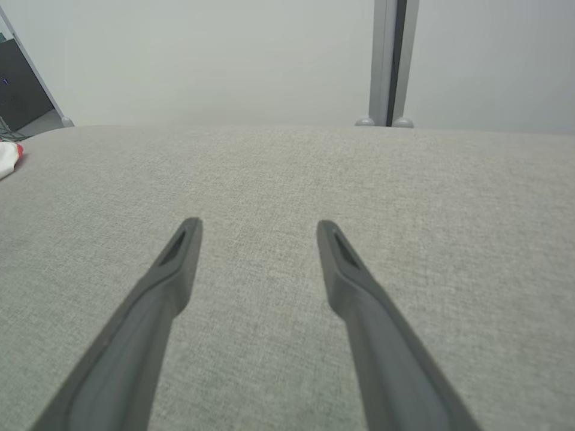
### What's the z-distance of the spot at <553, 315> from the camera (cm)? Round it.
~14 cm.

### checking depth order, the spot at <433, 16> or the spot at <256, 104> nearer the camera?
The spot at <433, 16>.

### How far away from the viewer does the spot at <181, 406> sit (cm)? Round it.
~13 cm.

